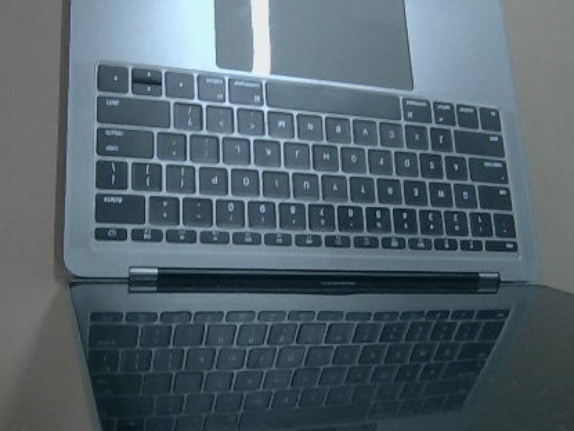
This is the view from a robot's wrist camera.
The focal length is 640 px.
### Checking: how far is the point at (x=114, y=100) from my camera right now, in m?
0.350 meters.

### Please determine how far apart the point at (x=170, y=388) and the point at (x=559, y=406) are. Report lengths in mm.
128 millimeters.

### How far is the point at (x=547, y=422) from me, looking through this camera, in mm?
208 millimeters.

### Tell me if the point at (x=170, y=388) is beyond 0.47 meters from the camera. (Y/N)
N.

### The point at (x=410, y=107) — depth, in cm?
42.9 centimeters.

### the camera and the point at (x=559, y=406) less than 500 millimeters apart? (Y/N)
Y.

